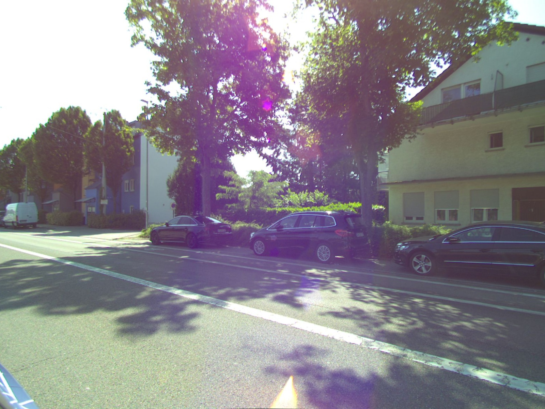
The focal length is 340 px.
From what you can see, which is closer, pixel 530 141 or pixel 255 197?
pixel 530 141

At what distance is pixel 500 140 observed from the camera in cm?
1868

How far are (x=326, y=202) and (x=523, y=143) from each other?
1251cm

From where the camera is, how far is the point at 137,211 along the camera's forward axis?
113ft

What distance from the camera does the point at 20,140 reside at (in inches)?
2109

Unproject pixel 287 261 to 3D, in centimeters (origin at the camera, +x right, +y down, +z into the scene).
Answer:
(49, 184, 1128)

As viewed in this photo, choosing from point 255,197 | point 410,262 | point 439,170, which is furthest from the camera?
point 255,197

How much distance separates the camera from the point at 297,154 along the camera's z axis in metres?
36.9

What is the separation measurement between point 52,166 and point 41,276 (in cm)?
3508

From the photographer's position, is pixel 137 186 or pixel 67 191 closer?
pixel 137 186

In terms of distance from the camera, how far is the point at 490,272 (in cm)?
782

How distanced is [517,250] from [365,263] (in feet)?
13.7

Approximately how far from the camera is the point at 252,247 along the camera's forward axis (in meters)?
12.7

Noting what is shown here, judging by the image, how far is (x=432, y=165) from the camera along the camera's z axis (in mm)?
18743

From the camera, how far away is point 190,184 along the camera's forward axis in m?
25.8

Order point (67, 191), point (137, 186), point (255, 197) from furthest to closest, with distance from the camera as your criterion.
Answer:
point (67, 191) > point (137, 186) > point (255, 197)

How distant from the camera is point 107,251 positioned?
1328cm

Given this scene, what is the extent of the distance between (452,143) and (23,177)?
58.4m

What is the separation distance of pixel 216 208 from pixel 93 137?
16.0 m

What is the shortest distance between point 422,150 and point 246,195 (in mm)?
10681

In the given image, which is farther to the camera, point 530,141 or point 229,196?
point 229,196

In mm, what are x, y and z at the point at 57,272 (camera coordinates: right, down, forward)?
(-5122, 1584, 8042)

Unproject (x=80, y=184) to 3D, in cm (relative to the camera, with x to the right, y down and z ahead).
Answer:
(-2517, -257, 4430)
